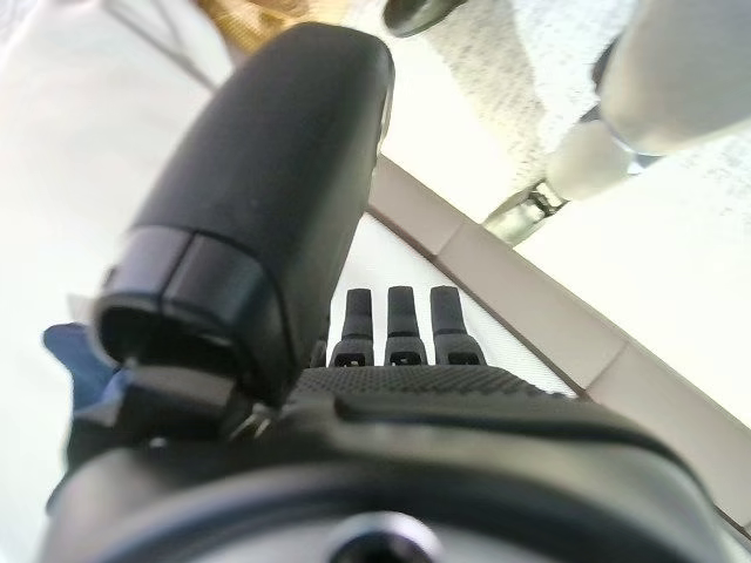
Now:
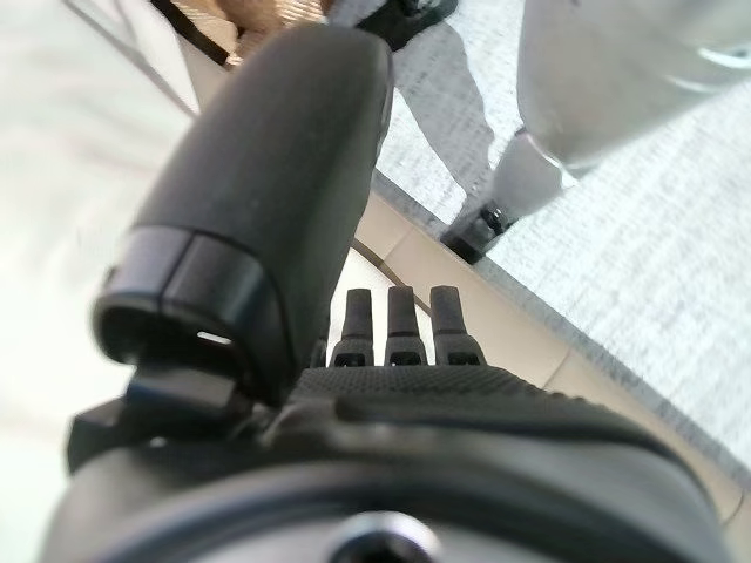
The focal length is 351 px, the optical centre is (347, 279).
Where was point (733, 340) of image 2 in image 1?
out of view
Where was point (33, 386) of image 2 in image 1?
hidden
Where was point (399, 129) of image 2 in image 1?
[442, 108]
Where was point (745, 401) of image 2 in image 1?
out of view
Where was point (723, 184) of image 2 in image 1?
out of view
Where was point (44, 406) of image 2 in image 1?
hidden
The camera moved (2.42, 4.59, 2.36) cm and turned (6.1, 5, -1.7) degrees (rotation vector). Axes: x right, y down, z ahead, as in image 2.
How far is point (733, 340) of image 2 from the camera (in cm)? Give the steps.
Same point in image 1: out of view, so can't triangulate
Depth ≈ 57.9 cm
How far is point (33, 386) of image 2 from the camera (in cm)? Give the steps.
Same point in image 1: hidden, so can't triangulate
Depth ≈ 31.6 cm
